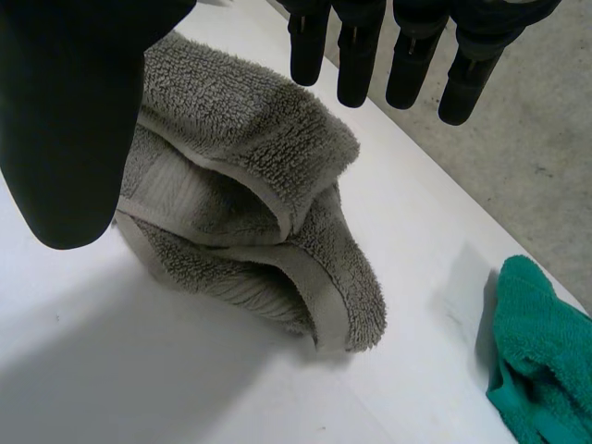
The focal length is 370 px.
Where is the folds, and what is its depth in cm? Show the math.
Pixel: (232, 139)
Edge pixels: (219, 299), (307, 92)
Size in pixels = sqrt((307 - 219)^2 + (299 - 92)^2) = 225 px
True size: about 11.6 cm
Distance = focal length * true size / size in pixels = 370 * 11.6 / 225 = 19.1 cm
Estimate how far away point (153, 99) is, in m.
0.190
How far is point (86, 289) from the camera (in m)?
0.163
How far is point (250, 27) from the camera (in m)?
0.550
